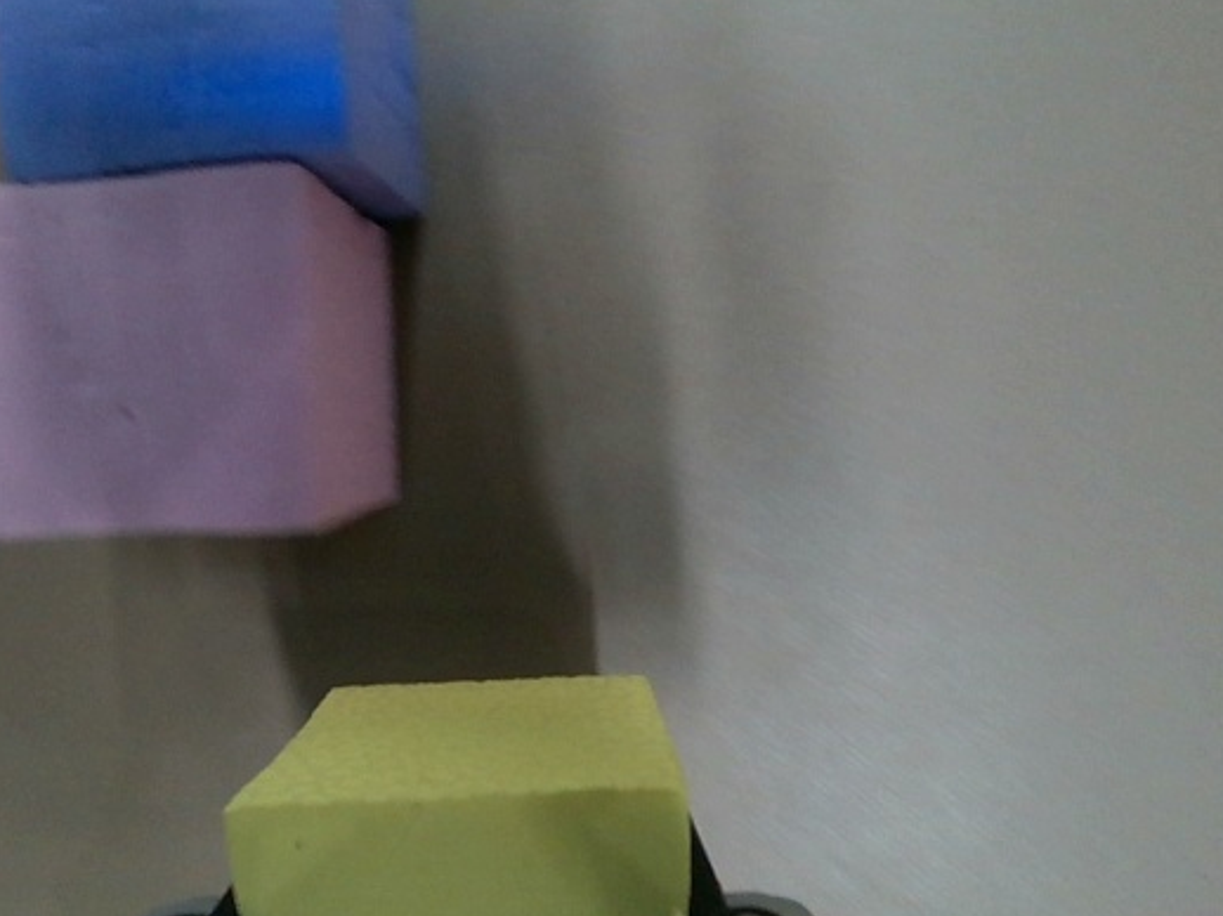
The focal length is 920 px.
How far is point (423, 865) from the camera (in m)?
0.115
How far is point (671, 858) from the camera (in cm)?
11.7
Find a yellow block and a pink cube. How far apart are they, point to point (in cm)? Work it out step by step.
Yellow block: at (461, 855), depth ≈ 11.5 cm
Pink cube: at (168, 341), depth ≈ 14.8 cm
Gap in the image plane ≈ 8.7 cm
Depth gap = 14.8 - 11.5 = 3.3 cm
Total distance = √(gap in the image plane² + depth gap²) = √(8.7² + 3.3²) = 9.3 cm
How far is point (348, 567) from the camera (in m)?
0.212
